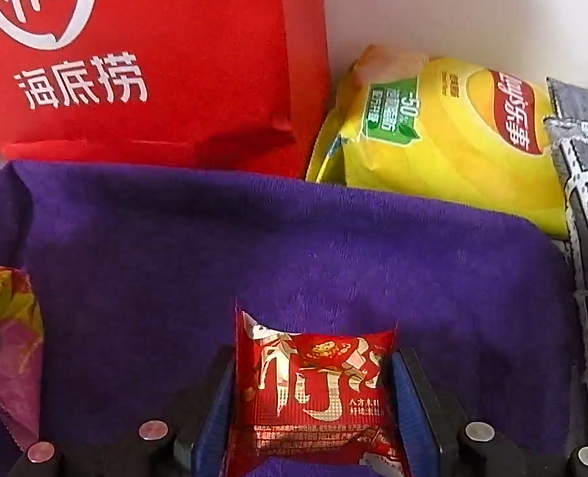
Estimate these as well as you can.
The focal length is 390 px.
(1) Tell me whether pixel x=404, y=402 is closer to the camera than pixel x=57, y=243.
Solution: Yes
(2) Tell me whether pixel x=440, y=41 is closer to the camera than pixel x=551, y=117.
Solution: No
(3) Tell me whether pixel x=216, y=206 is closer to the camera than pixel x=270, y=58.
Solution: No
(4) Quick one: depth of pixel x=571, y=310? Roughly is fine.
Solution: ~13 centimetres
